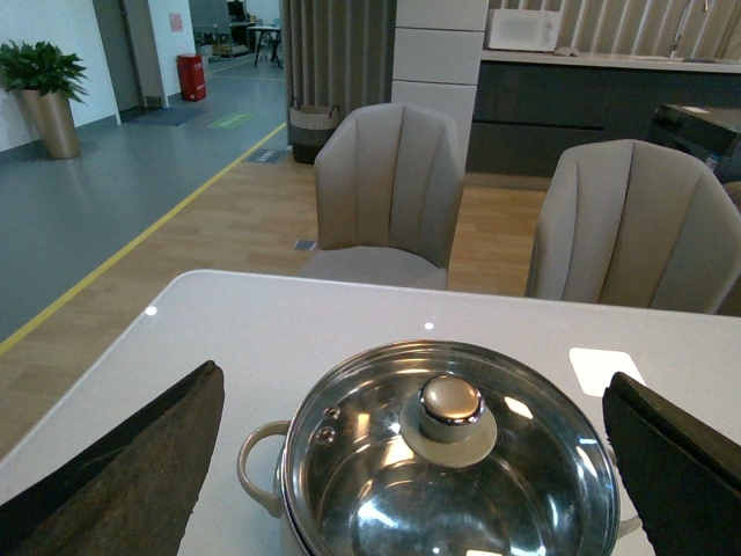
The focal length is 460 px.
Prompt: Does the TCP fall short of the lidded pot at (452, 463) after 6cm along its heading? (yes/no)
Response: yes

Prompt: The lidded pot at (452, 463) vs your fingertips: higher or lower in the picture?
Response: lower

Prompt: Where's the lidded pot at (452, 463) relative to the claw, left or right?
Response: right

